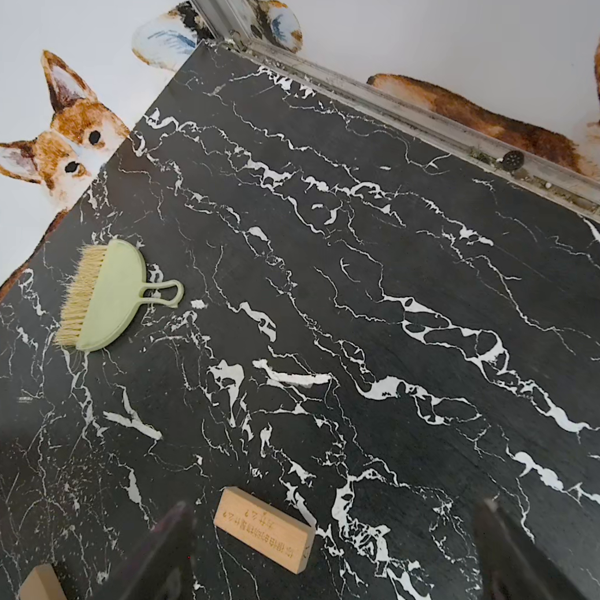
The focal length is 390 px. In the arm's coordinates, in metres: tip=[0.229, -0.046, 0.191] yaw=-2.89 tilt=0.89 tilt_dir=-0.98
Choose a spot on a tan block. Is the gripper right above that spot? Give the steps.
Tan block: at (263, 526)
Going straight down, the gripper lands at: (447, 482)
Gap right in the image: about -0.128 m
Gap up in the image: about -0.029 m
Image right, in the arm's axes = (cos(yaw), sin(yaw)) = (cos(-2.89), sin(-2.89)) = (-0.969, -0.249)
Image up, in the arm's axes = (-sin(yaw), cos(yaw)) = (0.249, -0.969)
Move = gap right * image right + gap up * image up = -0.128 * (-0.969, -0.249) + (-0.029) * (0.249, -0.969) = (0.117, 0.060) m
New position = tip + move = (0.229, -0.046) + (0.117, 0.060) = (0.346, 0.014) m
Distance to move = sqrt(0.117^2 + 0.060^2) = 0.131 m
Lined up (within 0.02 m)? 0.131 >= 0.02, so no
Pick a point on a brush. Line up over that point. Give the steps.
Brush: at (105, 297)
Going straight down, the gripper lands at: (447, 482)
Gap right in the image: about -0.341 m
Gap up in the image: about 0.162 m
Image right, in the arm's axes = (cos(yaw), sin(yaw)) = (cos(-2.89), sin(-2.89)) = (-0.969, -0.249)
Image up, in the arm's axes = (-sin(yaw), cos(yaw)) = (0.249, -0.969)
Move = gap right * image right + gap up * image up = -0.341 * (-0.969, -0.249) + 0.162 * (0.249, -0.969) = (0.371, -0.072) m
New position = tip + move = (0.229, -0.046) + (0.371, -0.072) = (0.600, -0.118) m
Distance to move = sqrt(0.371^2 + (-0.072)^2) = 0.378 m
Lined up before the move (within 0.02 m)? 0.378 >= 0.02, so no
